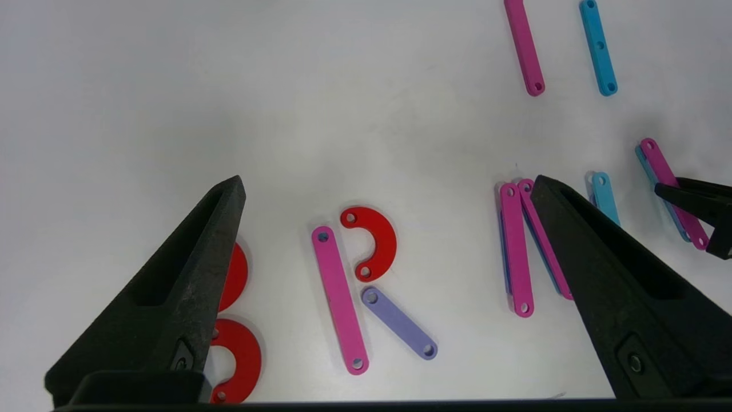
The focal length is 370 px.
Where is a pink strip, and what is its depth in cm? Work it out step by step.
Location: (323, 238)
Edges: (320, 226), (359, 374)
Span in pixels = sqrt((359 - 320)^2 + (374 - 226)^2) = 153 px
Physical span ≈ 13.1 cm
Depth = focal length * physical span / span in pixels = 370 * 13.1 / 153 = 31.7 cm
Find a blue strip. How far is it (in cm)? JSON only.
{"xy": [591, 27], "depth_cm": 41.8}
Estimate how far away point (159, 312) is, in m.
0.074
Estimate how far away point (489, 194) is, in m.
0.372
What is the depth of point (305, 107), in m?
0.348
